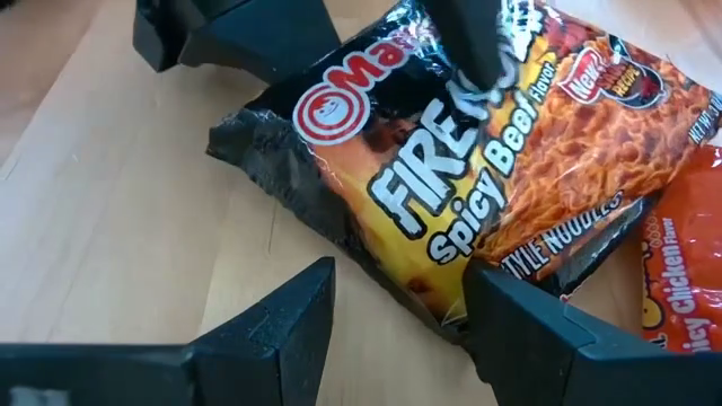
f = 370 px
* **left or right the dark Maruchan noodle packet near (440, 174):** Right.
